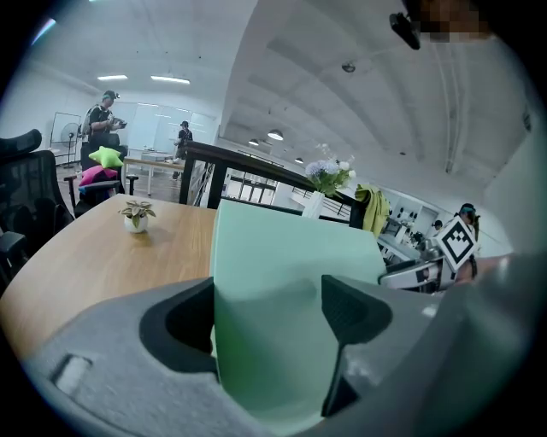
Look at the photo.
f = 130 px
* **the green board at [278, 291] ↔ the surface at [173, 161] distance:** 77 in.
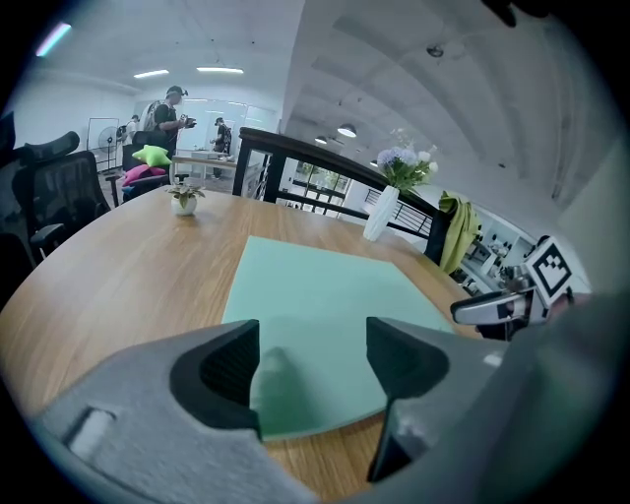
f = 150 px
* **the sheet at [326, 304] ↔ the surface at [215, 129] distance:** 215 in.
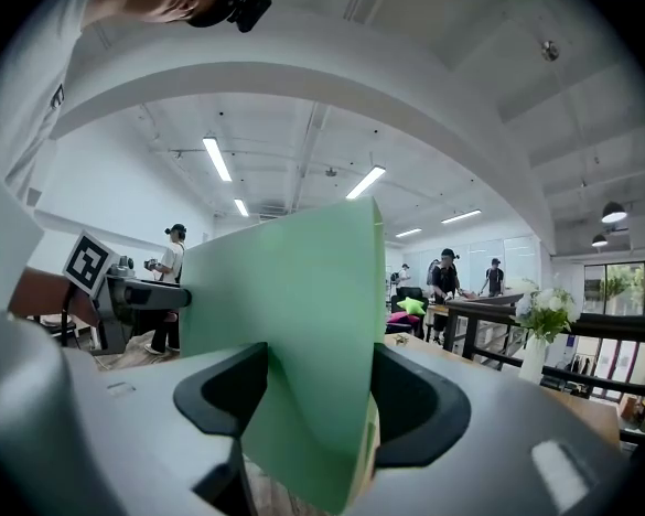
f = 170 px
* **the green sheet at [298, 326] ↔ the surface at [202, 224] distance:** 239 in.
